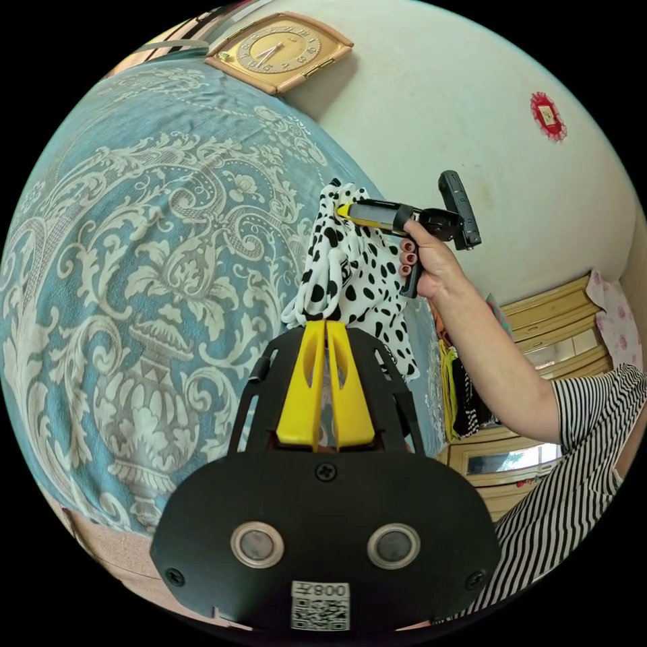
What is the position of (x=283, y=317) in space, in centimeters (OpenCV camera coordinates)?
(-5.1, -1.7, 22.3)

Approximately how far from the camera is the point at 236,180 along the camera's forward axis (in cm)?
21.5

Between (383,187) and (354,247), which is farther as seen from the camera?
(383,187)

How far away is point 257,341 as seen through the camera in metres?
0.19

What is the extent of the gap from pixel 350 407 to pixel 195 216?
243 millimetres

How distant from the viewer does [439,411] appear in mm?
666

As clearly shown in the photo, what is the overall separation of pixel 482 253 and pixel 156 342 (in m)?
1.78

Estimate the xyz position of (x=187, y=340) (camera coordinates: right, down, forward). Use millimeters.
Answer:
(-121, 8, 141)

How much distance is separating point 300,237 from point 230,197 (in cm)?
13.0

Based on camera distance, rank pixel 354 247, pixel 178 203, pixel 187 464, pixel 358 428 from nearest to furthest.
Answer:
pixel 358 428 < pixel 187 464 < pixel 178 203 < pixel 354 247

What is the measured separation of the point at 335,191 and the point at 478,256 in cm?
142.5

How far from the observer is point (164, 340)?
0.12m

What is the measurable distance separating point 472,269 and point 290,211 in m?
1.64

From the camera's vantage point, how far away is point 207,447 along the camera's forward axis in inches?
4.90

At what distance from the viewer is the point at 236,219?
206 mm

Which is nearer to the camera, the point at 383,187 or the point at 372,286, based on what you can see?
the point at 372,286

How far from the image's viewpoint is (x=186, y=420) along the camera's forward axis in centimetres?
12.0

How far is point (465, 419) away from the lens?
0.67m

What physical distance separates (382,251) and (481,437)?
96.26 inches

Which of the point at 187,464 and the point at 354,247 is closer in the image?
the point at 187,464

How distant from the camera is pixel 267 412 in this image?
0.07 meters

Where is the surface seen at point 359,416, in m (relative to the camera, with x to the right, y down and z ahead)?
(0.013, 0.033, 0.069)

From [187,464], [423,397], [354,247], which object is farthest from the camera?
[423,397]
